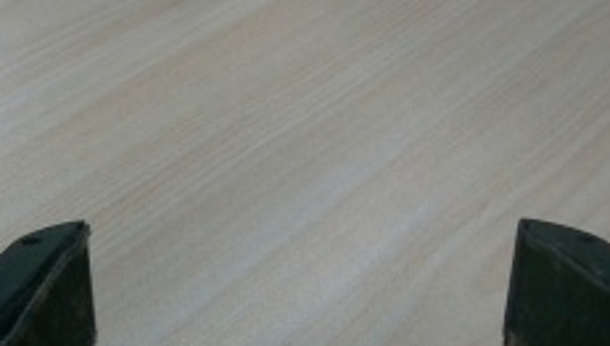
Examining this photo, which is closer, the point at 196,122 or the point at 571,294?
the point at 571,294

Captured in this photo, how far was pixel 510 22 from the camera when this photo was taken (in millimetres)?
219

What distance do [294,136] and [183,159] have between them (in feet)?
0.115

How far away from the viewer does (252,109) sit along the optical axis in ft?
0.611

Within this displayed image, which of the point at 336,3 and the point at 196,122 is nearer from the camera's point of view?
the point at 196,122

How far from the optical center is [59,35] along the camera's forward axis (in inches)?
8.00

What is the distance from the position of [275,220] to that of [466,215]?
54mm

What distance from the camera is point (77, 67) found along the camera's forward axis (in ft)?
0.637

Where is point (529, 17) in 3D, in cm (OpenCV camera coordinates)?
(8.2, -5.7, 22.2)

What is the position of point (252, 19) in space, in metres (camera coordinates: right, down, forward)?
(-0.020, -0.056, 0.213)

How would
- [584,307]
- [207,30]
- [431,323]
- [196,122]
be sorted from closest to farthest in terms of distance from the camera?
[584,307] < [431,323] < [196,122] < [207,30]

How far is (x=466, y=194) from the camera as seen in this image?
6.71 inches

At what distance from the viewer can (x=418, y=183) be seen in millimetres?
172

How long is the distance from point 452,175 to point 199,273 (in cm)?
8.0

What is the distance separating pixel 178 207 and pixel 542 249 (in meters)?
0.102

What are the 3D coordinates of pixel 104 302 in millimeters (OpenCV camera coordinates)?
(-52, 33, 142)

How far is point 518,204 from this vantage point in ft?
0.556

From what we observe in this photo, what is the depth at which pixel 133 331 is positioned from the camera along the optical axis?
0.453 feet

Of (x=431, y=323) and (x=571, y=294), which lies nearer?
(x=571, y=294)

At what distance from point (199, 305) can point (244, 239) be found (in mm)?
23

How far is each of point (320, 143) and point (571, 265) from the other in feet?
0.337

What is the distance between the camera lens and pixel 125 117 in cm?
18.1

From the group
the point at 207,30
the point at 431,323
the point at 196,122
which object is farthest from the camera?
the point at 207,30
